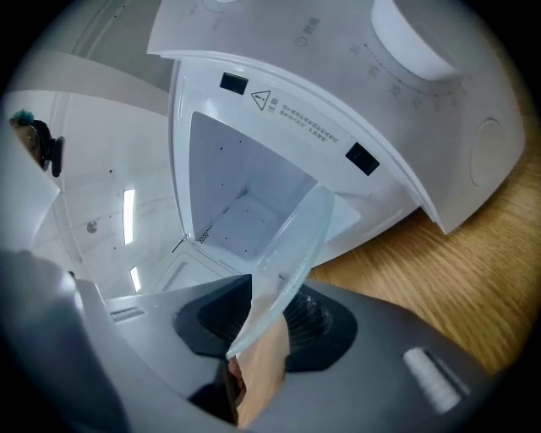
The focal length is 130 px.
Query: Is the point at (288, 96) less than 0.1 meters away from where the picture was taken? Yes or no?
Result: Yes.
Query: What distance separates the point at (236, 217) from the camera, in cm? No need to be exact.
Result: 39
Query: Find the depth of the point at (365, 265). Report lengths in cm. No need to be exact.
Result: 11
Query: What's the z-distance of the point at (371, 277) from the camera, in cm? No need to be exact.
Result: 10
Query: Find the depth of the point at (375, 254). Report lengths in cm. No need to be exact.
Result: 11
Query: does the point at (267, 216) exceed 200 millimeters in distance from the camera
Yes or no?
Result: Yes.
